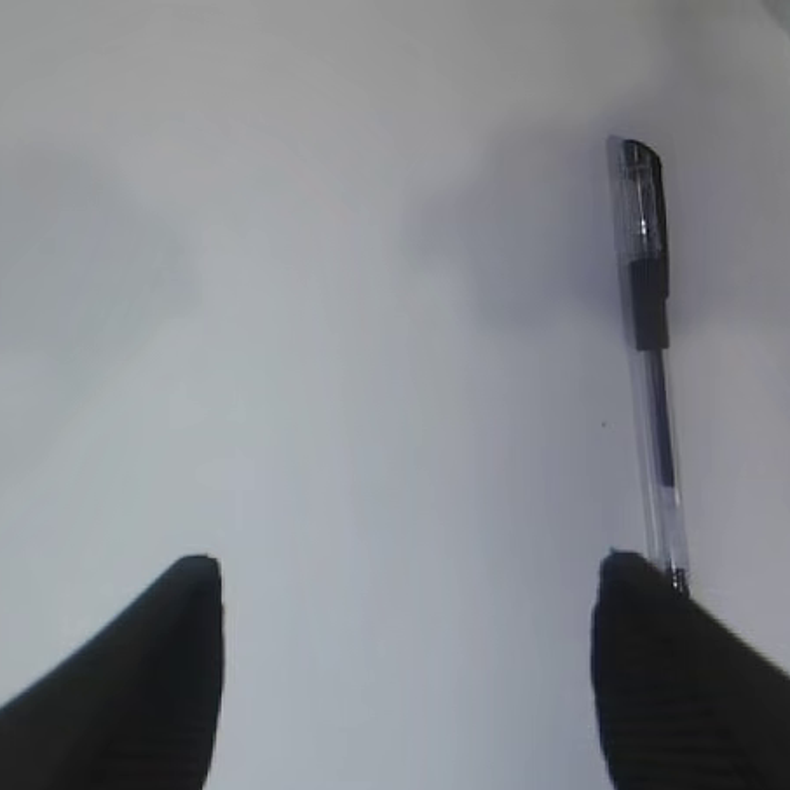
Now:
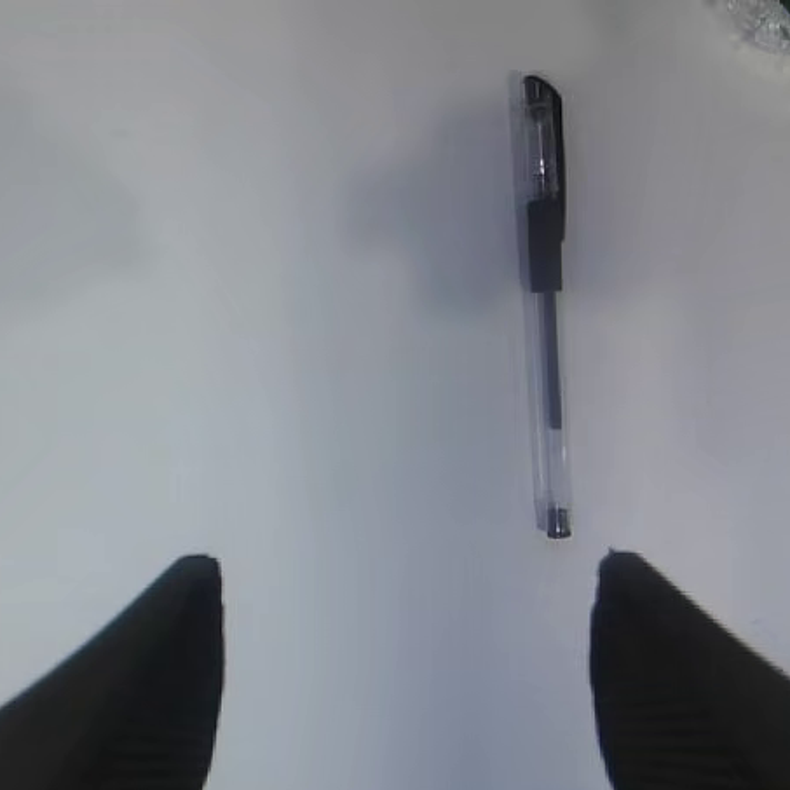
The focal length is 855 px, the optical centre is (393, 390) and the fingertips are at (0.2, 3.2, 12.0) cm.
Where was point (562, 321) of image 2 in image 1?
[670, 377]
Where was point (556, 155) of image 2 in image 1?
[657, 215]
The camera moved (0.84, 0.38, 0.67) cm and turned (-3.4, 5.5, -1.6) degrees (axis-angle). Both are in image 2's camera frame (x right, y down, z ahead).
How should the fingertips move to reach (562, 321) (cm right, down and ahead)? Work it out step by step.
In image 1: (670, 377)
Lens distortion: small
With the camera's turn undone = (670, 377) rotated by (3.4, -5.5, 1.6) degrees = (583, 334)
Parallax in x = 583 - 562 = 21 px
Pixels from centre = 583 - 393 = 190 px
Depth = (focal length · move right - pixels from centre · move ahead) / parallax = (855 · 0.84 - 190 · 0.67) / 21 = (718.2 - 127.3) / 21 = 590.9 / 21 = 28.1 cm
Right of the camera = (x - centre x) · depth / focal length = (562 - 393) · 28.1 / 855 = 5.6 cm
Down from the camera = (y - centre y) · depth / focal length = (321 - 390) · 28.1 / 855 = -2.3 cm
Offset = (right, down, depth) - fingertips = (5.6, -2.3, 28.1) - (0.2, 3.2, 12.0) = (5.4, -5.5, 16.1) cm
Would the fingertips close on that exact spot? no
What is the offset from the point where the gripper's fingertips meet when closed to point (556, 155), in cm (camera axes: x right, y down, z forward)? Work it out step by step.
In image 1: (657, 215)
Lens distortion: small
With the camera's turn undone = (657, 215) rotated by (3.4, -5.5, 1.6) degrees = (578, 173)
Parallax in x = 578 - 556 = 22 px
Pixels from centre = 578 - 393 = 185 px
Depth = (focal length · move right - pixels from centre · move ahead) / parallax = (855 · 0.84 - 185 · 0.67) / 22 = (718.2 - 123.95) / 22 = 594.25 / 22 = 27.0 cm
Right of the camera = (x - centre x) · depth / focal length = (556 - 393) · 27.0 / 855 = 5.1 cm
Down from the camera = (y - centre y) · depth / focal length = (155 - 390) · 27.0 / 855 = -7.4 cm
Offset = (right, down, depth) - fingertips = (5.1, -7.4, 27.0) - (0.2, 3.2, 12.0) = (4.9, -10.6, 15.0) cm
Would the fingertips close on that exact spot? no
